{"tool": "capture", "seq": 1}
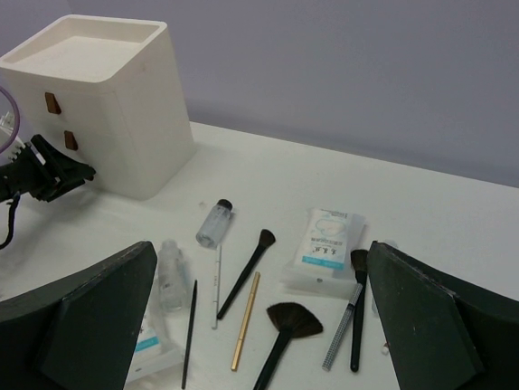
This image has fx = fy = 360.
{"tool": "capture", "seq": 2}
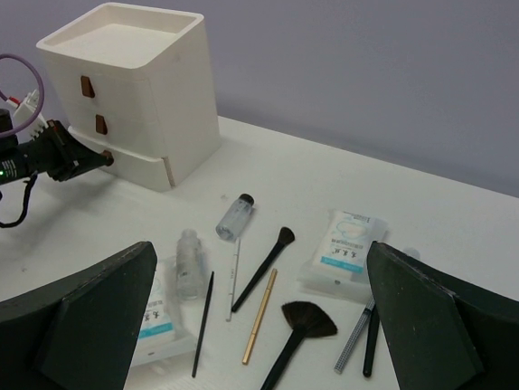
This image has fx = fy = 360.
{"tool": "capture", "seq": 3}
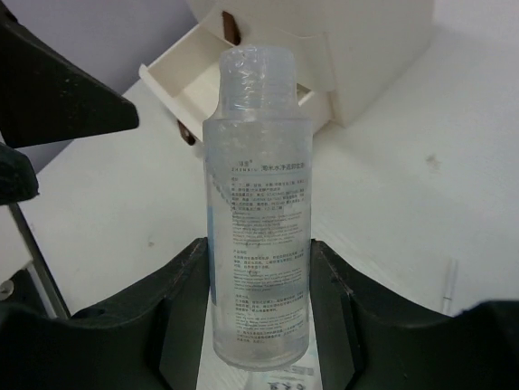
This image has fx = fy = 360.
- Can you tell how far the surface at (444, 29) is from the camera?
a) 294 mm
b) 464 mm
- b) 464 mm
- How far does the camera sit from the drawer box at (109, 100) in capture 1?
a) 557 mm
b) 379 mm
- a) 557 mm
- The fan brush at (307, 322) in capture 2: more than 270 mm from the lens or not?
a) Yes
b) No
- a) Yes
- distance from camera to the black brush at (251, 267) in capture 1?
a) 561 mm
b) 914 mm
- a) 561 mm
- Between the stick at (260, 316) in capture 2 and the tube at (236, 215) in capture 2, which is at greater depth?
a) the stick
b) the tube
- b) the tube
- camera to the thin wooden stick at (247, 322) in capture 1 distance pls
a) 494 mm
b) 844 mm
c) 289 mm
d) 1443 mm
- a) 494 mm
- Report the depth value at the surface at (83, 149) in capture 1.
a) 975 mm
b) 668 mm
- b) 668 mm
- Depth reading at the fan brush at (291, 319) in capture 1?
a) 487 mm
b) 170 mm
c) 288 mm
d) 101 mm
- a) 487 mm
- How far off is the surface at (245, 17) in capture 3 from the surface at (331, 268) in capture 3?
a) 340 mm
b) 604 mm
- a) 340 mm
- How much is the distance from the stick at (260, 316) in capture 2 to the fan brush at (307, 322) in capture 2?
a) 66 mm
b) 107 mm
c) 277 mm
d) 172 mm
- a) 66 mm
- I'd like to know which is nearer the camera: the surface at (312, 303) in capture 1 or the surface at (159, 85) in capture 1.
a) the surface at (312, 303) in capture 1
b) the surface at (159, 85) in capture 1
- a) the surface at (312, 303) in capture 1
